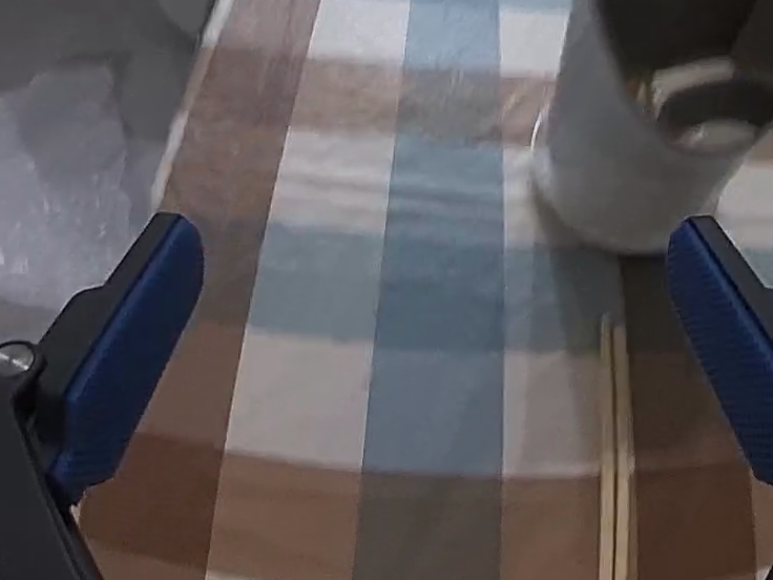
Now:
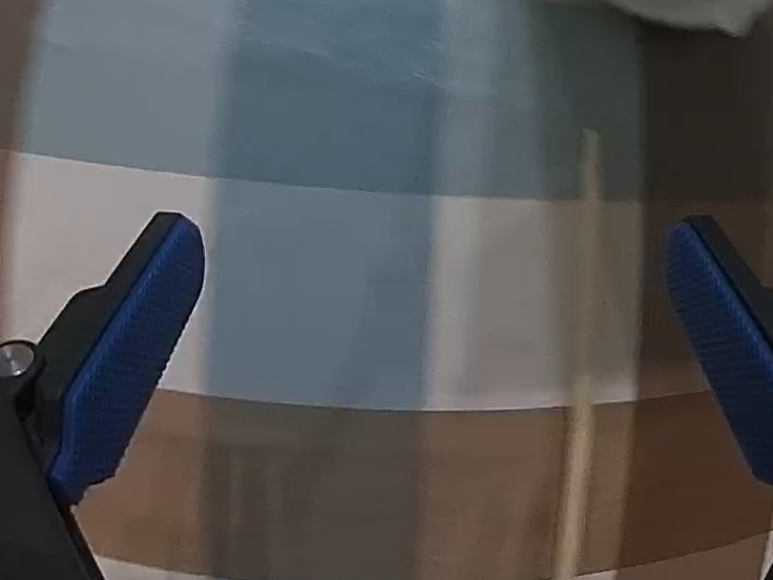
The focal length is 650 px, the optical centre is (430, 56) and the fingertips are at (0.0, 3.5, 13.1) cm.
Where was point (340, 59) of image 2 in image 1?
[445, 282]
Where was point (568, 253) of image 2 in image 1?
[588, 382]
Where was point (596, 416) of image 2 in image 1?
[613, 481]
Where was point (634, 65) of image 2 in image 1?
[618, 279]
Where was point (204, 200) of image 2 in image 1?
[367, 358]
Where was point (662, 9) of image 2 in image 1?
[628, 243]
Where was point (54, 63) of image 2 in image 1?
[269, 281]
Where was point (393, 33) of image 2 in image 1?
[475, 269]
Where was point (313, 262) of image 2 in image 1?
[432, 390]
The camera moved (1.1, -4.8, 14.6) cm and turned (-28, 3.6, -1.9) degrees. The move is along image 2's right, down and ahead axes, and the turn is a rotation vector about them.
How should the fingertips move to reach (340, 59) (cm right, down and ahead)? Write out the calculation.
Same point in image 1: (445, 282)
Lens distortion: too large to triangulate
Depth by eye ≈ 18.8 cm
Right of the camera = (x - centre x) × depth / focal length = (340 - 430) × 18.8 / 650 = -2.6 cm
Down from the camera = (y - centre y) × depth / focal length = (59 - 56) × 18.8 / 650 = 0.1 cm
Offset = (right, down, depth) - fingertips = (-2.6, 0.1, 18.8) - (0.0, 3.5, 13.1) = (-2.6, -3.4, 5.7) cm
Between the fingers? no
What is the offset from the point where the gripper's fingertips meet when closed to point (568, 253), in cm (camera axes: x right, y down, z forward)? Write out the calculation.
Same point in image 1: (588, 382)
Lens distortion: too large to triangulate
Depth by eye ≈ 18.2 cm
Right of the camera ≈ 4.0 cm
Down from the camera ≈ 5.8 cm
Offset = (right, down, depth) - fingertips = (4.0, 5.8, 18.2) - (0.0, 3.5, 13.1) = (4.0, 2.3, 5.1) cm
Between the fingers? no
